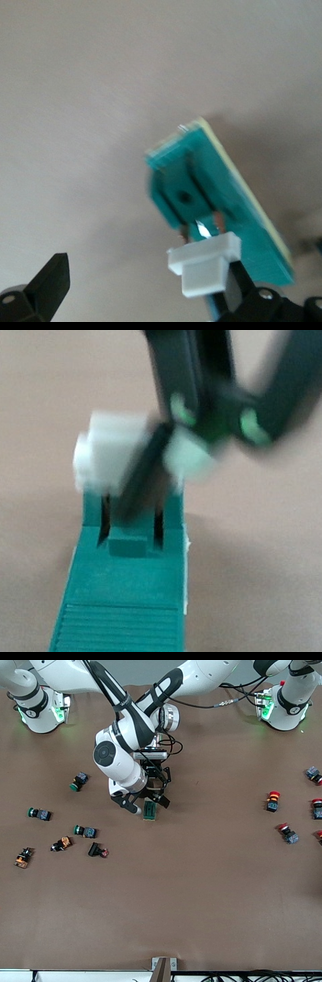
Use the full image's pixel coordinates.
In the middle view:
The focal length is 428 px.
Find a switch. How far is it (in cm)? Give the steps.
Location: (120, 622)
Opposite edges: (60, 605), (185, 609)
Apparent size = sqrt((185 - 60)**2 + (609 - 605)**2) = 125 px
Actual size ~ 4.2 cm
Depth = focal length * actual size / apparent size = 428 * 4.2 / 125 = 14.4 cm
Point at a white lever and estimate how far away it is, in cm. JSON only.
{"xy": [109, 454], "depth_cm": 14.7}
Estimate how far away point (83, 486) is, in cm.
16.8
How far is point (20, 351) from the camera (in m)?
0.443
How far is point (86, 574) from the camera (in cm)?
15.6
